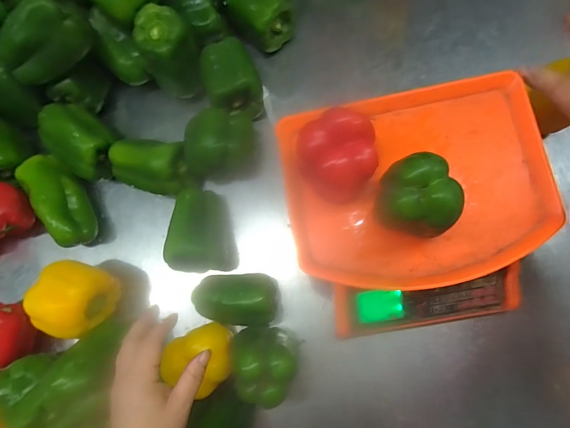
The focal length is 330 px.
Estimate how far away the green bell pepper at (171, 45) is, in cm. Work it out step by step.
Edge pixels: (145, 4), (192, 98)
Real size ≈ 14.9 cm
Size in pixels = √((192 - 145)² + (98 - 4)²) = 105 px
Distance = focal length · real size / size in pixels = 330 · 14.9 / 105 = 46.8 cm
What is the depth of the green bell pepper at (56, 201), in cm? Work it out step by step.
Edge pixels: (34, 155), (85, 244)
Real size ≈ 15.2 cm
Size in pixels = √((85 - 34)² + (244 - 155)²) = 103 px
Distance = focal length · real size / size in pixels = 330 · 15.2 / 103 = 48.7 cm
